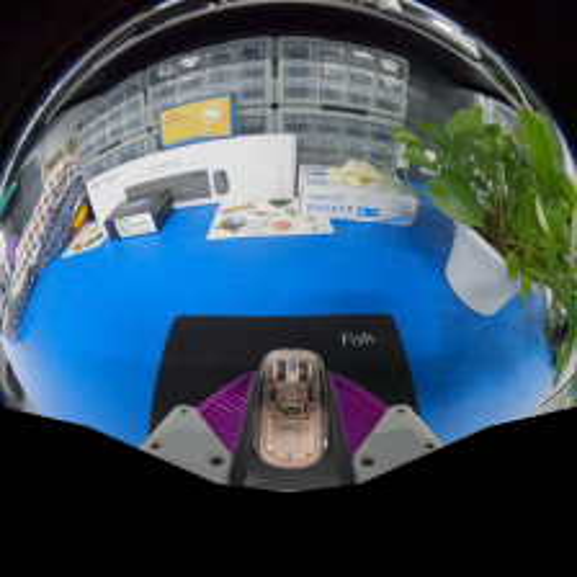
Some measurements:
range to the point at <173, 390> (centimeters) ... 18.4
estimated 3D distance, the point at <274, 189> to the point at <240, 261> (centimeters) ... 19.9
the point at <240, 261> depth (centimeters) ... 31.5
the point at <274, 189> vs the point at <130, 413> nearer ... point at <130, 413>
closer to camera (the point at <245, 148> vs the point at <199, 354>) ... point at <199, 354>
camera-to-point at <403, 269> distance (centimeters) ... 30.6
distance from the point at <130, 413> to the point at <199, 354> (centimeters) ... 11.1
